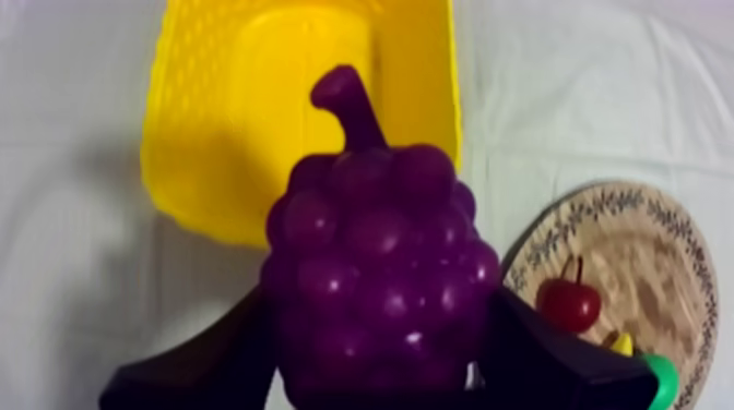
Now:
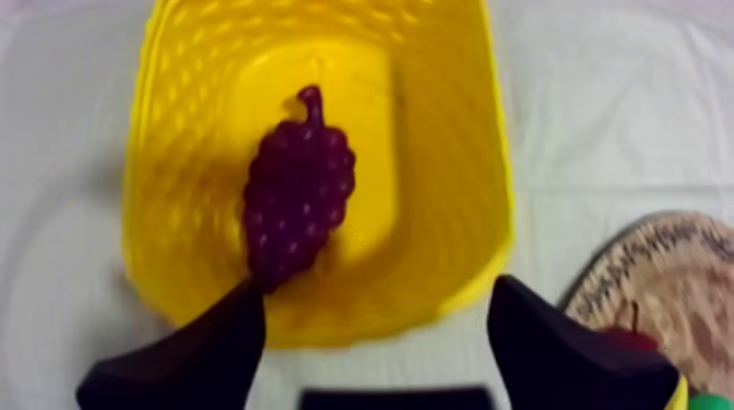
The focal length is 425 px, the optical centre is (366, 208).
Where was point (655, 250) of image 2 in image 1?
[602, 212]
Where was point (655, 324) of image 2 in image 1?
[602, 283]
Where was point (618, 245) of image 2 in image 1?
[566, 204]
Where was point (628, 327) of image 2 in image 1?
[573, 279]
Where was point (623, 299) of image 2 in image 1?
[569, 254]
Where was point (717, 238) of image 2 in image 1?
[663, 210]
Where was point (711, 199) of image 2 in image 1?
[661, 175]
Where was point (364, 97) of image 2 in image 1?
[346, 58]
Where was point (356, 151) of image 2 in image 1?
hidden
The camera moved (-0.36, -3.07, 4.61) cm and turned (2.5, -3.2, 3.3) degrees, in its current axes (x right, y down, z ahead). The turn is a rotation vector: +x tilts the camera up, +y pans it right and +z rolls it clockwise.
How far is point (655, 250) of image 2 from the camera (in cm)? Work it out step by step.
In image 1: (602, 212)
Lens distortion: too large to triangulate
Depth ≈ 30.2 cm
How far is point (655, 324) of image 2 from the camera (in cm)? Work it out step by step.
In image 1: (602, 283)
Lens distortion: too large to triangulate
Depth ≈ 30.0 cm
